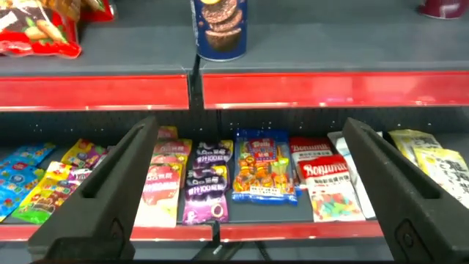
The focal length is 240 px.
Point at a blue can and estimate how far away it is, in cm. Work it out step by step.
Location: (218, 15)
Edges: (194, 30), (246, 30)
Apparent span = 246 - 194 = 52 px
Real span ≈ 6.1 cm
Depth = focal length · real span / apparent span = 240 · 6.1 / 52 = 28.2 cm
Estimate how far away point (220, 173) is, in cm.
64.7
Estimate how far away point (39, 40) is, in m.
0.31
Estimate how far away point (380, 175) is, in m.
0.10
